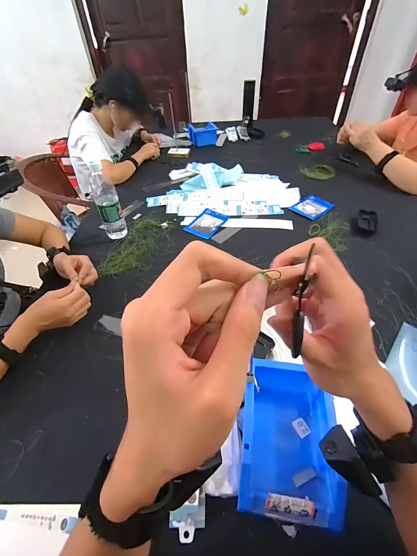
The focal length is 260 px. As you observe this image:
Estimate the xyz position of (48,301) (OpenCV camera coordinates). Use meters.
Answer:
(-0.320, 0.047, 0.511)

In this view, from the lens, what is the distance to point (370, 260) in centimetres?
69.7

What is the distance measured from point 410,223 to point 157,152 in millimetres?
1117

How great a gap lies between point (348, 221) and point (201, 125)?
110.7 cm

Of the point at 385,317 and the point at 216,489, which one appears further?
the point at 385,317

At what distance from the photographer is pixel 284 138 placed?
149.2 cm

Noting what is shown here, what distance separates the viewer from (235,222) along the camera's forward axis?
84.2cm

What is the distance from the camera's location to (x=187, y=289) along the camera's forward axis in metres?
0.13

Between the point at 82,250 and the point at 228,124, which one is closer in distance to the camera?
the point at 82,250

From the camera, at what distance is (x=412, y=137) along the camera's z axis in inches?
48.62

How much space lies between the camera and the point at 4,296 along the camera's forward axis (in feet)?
2.51

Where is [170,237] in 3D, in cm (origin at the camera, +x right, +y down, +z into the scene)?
(-12.0, -12.7, 80.3)

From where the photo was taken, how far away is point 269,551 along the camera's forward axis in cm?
45.1

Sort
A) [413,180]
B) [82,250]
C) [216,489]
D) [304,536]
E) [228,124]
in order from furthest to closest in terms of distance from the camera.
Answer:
1. [228,124]
2. [413,180]
3. [82,250]
4. [304,536]
5. [216,489]

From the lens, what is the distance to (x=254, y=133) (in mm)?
1554

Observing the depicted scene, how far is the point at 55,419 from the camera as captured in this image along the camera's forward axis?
17.45 inches

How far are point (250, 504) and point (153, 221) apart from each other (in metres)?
0.77

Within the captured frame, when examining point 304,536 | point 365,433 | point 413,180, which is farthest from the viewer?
point 413,180

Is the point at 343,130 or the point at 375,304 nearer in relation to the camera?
the point at 375,304

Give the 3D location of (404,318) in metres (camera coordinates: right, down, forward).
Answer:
(0.436, 0.090, 0.569)

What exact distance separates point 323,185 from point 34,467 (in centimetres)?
123.1

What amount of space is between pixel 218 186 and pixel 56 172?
104.4 centimetres

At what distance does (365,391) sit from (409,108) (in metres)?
1.39
